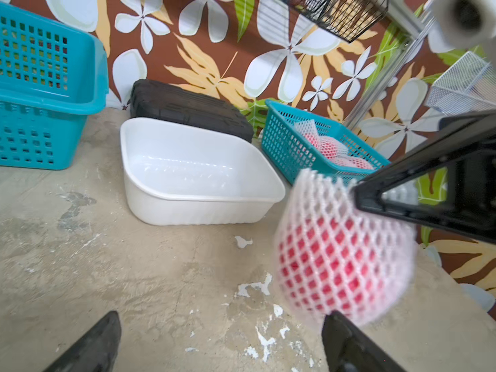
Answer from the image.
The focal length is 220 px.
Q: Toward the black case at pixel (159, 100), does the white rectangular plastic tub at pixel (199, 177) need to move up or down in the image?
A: up
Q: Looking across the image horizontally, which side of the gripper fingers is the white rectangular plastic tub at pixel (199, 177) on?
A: left
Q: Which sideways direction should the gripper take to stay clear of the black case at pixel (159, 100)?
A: right
